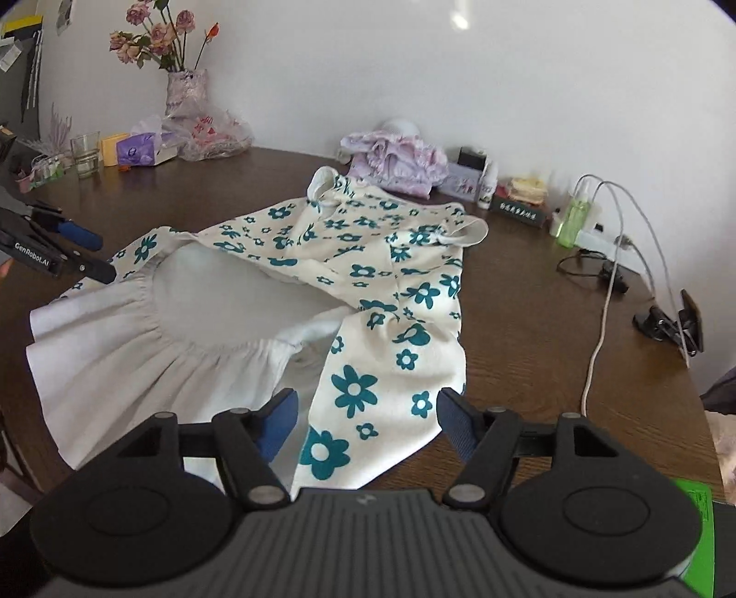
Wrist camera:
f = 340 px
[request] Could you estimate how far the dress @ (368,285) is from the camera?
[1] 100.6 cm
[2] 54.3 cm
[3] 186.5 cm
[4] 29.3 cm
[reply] [4] 29.3 cm
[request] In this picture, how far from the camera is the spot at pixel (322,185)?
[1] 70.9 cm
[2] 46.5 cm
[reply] [2] 46.5 cm
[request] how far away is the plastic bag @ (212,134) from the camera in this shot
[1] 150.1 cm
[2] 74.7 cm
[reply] [2] 74.7 cm
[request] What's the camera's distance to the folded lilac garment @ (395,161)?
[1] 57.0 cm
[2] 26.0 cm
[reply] [1] 57.0 cm
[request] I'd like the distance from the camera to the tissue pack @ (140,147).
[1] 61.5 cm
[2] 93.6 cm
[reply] [1] 61.5 cm
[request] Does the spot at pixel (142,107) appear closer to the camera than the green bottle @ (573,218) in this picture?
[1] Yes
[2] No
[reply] [2] No
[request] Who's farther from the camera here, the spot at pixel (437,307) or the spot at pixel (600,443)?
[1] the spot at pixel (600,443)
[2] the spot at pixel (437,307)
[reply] [2] the spot at pixel (437,307)
